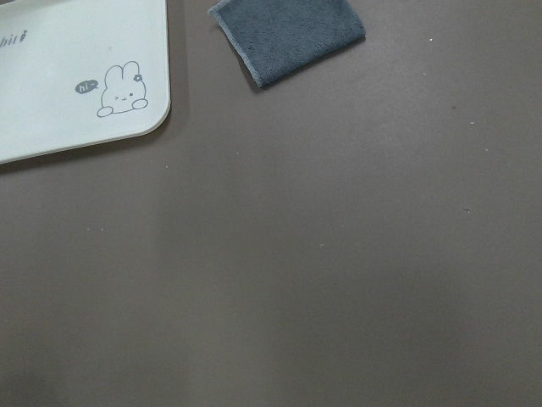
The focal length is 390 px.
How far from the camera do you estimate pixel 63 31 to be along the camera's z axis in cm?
47.6

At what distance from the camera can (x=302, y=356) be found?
322mm

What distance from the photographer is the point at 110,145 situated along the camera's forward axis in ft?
1.37

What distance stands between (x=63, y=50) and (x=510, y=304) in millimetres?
533

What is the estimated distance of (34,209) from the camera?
1.364 feet

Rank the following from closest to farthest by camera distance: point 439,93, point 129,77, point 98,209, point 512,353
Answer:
1. point 512,353
2. point 439,93
3. point 98,209
4. point 129,77

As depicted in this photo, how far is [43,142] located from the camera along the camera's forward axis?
0.43 m

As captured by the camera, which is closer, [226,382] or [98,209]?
[226,382]

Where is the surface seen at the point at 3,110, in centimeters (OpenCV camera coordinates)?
(-31.7, -10.8, 46.1)

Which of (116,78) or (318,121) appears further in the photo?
(116,78)

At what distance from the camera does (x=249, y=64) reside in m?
0.39

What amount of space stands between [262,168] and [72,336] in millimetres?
239

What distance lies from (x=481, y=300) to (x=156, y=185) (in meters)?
0.31

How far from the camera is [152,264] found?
14.62 inches

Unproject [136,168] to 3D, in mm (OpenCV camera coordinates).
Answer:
(-139, -35, 403)

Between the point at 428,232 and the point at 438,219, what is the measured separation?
0.01 metres

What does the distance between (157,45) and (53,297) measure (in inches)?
11.35

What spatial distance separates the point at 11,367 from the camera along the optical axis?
372 millimetres

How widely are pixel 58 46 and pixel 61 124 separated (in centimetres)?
10.9

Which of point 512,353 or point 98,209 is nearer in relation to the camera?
point 512,353

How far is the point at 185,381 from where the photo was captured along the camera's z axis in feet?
1.10

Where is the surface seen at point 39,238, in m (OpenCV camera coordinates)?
(-0.241, 0.038, 0.404)

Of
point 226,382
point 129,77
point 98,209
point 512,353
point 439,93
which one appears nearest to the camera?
point 512,353
